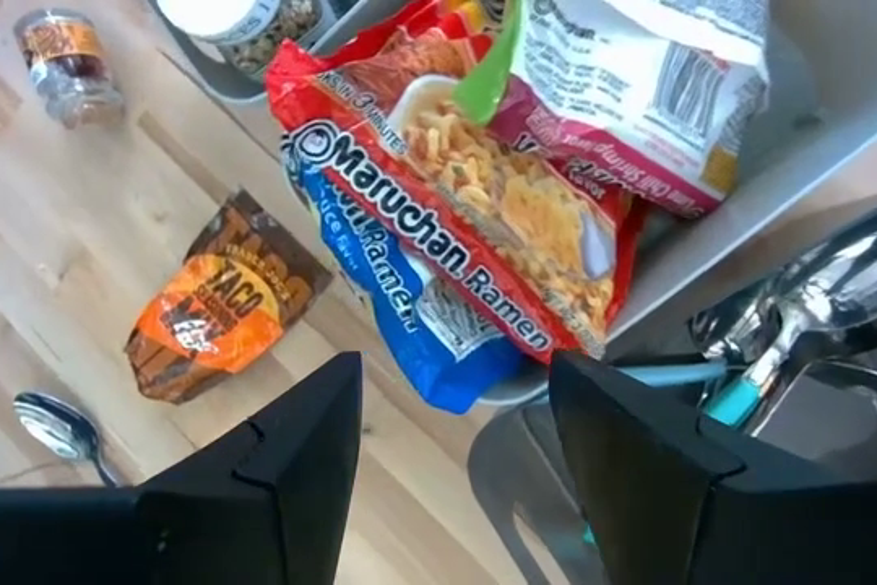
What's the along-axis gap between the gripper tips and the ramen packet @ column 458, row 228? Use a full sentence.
The gripper's remaining advance to be level with the ramen packet @ column 458, row 228 is 61 millimetres.
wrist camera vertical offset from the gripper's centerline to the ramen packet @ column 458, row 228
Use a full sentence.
Seen from the wrist camera, the ramen packet @ column 458, row 228 sits off the gripper axis vertically, at 17 millimetres up.
